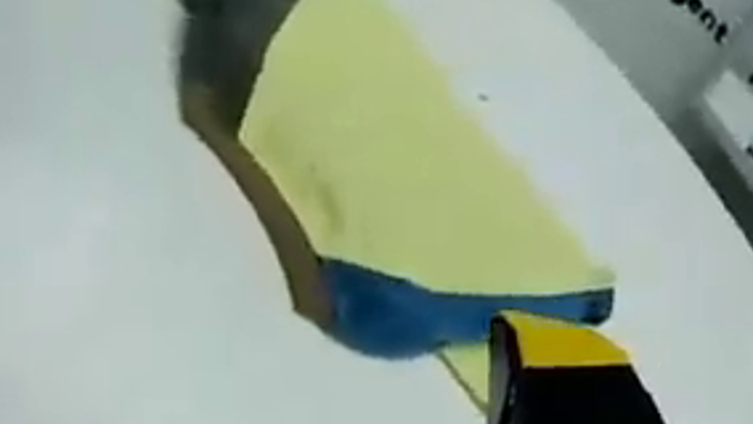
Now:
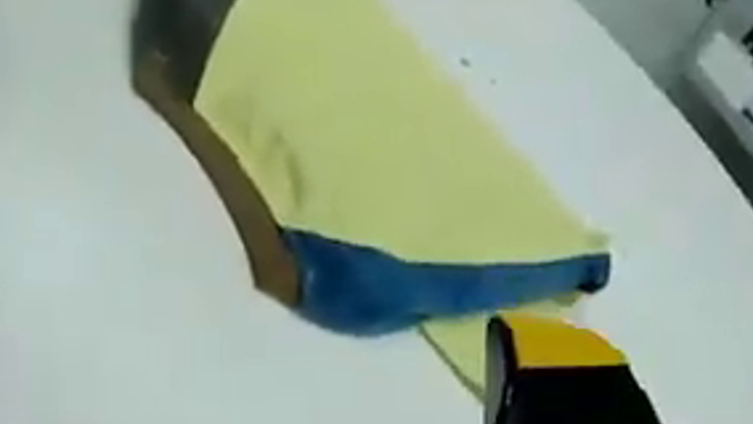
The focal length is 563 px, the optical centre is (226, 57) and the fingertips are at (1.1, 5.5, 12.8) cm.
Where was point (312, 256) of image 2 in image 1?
[346, 284]
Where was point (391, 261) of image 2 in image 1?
[417, 290]
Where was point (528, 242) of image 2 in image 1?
[540, 275]
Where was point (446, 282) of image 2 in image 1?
[466, 311]
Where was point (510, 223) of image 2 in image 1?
[523, 256]
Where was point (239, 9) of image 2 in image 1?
[280, 42]
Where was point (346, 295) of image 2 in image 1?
[376, 322]
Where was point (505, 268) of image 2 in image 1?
[518, 300]
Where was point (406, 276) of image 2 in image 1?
[431, 306]
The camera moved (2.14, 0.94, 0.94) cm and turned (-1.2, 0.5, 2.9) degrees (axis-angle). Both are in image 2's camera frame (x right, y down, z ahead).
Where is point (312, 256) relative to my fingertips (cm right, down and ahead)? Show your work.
Same point in image 1: (346, 284)
Lens distortion: too large to triangulate
Depth by eye ≈ 25.0 cm
Right of the camera ≈ 4.0 cm
Down from the camera ≈ 9.3 cm
From the fingertips = (right, down, depth) - fingertips = (4.0, 9.3, 25.0) - (1.1, 5.5, 12.8) = (2.9, 3.8, 12.2) cm
Would closing now pinch that exact spot? no
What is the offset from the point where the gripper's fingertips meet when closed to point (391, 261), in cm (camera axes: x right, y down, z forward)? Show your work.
Same point in image 1: (417, 290)
Lens distortion: too large to triangulate
Depth by eye ≈ 26.1 cm
Right of the camera ≈ 8.2 cm
Down from the camera ≈ 10.2 cm
From the fingertips = (right, down, depth) - fingertips = (8.2, 10.2, 26.1) - (1.1, 5.5, 12.8) = (7.1, 4.7, 13.3) cm
Would closing now pinch that exact spot? no
